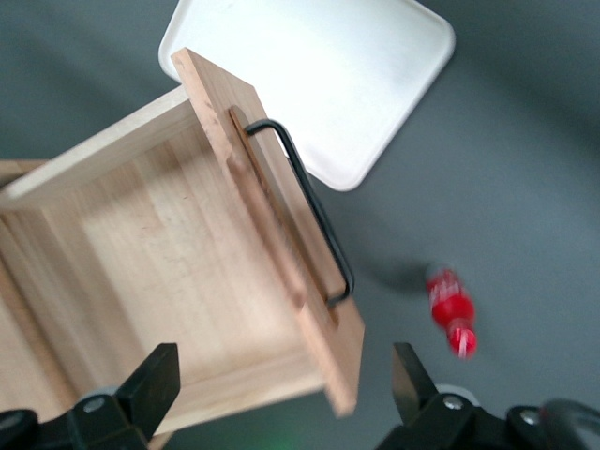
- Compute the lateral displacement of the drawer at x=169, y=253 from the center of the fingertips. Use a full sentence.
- The lateral move that lines the hand up with the drawer at x=169, y=253 is 13.4 centimetres to the left.
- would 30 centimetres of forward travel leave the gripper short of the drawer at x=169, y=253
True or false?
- false
